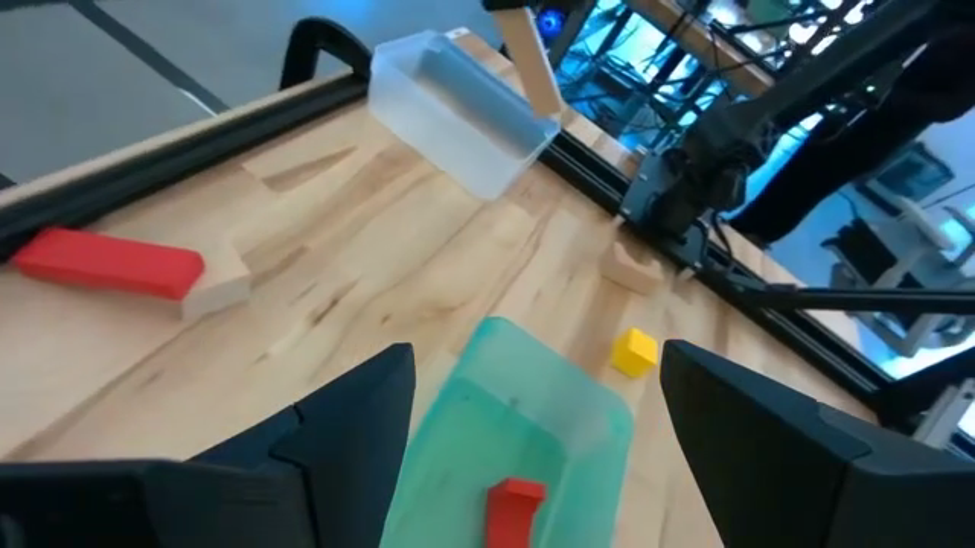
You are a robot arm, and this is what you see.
<question>Rebuilding this photo as paper cutout layers, should the red block at (76, 258) be placed in front of the yellow block at (634, 347)?</question>
<answer>yes</answer>
<question>If I want a cropped picture showing the yellow block at (634, 347) without the red block at (76, 258), should I cut from the right or left side?</question>
<answer>left</answer>
<question>Suppose a toy car drives from the red block at (76, 258) straight to the photo's left side. Does it have to cross the middle of the photo?</question>
<answer>no</answer>
<question>For a time-of-flight sensor at the lens, would the yellow block at (634, 347) or the red block at (76, 258) return its echo earlier? Answer the yellow block at (634, 347) or the red block at (76, 258).</question>
<answer>the red block</answer>
